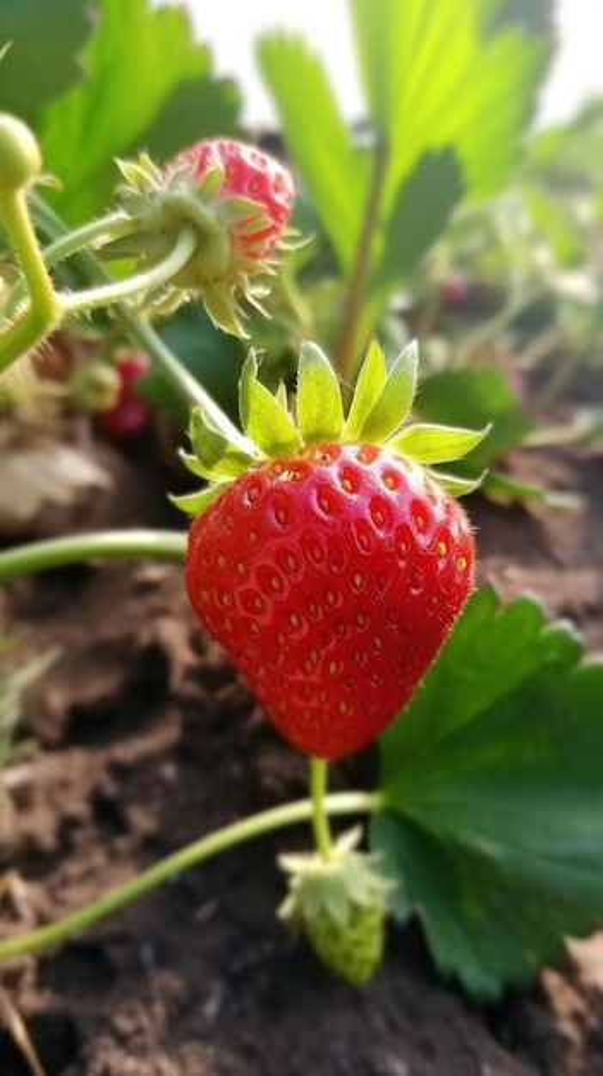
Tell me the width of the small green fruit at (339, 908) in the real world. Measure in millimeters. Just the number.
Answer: 15
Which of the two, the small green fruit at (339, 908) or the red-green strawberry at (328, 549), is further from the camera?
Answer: small green fruit
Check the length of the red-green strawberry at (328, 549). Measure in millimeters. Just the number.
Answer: 46
